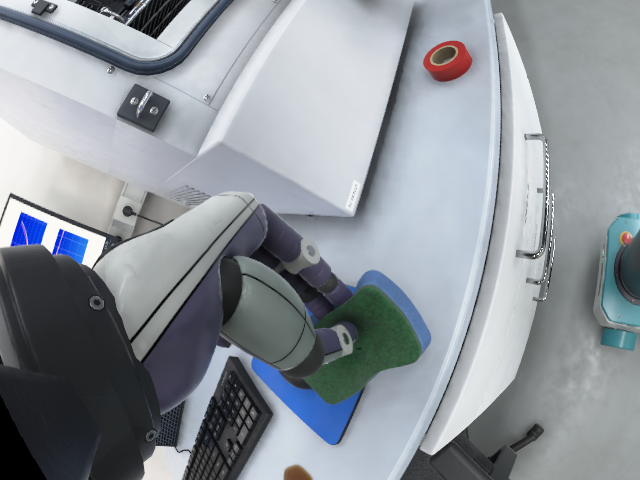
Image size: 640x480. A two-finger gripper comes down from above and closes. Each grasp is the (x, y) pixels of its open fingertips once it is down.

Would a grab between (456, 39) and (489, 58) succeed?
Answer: No

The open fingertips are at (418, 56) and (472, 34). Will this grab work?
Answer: No

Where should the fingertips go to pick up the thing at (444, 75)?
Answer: [[423, 77], [476, 49]]

